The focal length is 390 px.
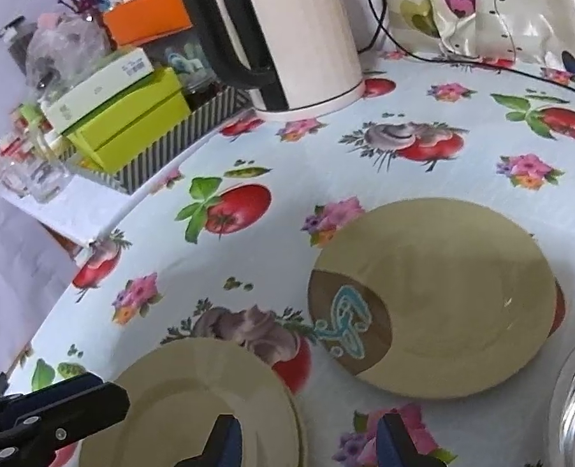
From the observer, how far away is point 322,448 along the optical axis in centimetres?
18.2

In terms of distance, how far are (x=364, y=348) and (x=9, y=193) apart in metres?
0.98

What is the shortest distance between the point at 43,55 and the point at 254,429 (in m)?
0.84

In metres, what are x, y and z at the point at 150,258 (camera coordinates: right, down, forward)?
(-0.129, 0.020, 0.355)

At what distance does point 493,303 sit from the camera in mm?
203

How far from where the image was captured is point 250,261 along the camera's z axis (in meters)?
0.30

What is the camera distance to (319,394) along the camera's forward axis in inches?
8.14

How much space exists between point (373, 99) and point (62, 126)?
1.265 feet

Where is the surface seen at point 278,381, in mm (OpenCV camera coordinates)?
(-5, 78, 196)

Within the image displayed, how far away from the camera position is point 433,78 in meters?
0.46

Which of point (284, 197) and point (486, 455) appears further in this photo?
point (284, 197)

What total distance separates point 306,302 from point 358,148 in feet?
0.60

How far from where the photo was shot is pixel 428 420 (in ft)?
0.57

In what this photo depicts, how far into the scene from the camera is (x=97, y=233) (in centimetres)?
43.9

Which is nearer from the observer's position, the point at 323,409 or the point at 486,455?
the point at 486,455

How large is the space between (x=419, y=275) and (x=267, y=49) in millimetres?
305

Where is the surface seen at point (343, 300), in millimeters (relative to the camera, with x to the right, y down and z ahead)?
(33, 40, 230)

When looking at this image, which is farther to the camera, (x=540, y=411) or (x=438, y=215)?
(x=438, y=215)

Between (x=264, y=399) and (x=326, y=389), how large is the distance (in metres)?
0.04

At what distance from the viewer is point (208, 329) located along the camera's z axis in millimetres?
268

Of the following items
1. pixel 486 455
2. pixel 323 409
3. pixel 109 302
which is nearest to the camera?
pixel 486 455

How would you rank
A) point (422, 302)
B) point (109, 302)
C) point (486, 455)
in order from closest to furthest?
1. point (486, 455)
2. point (422, 302)
3. point (109, 302)

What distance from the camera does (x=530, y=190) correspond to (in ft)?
0.88
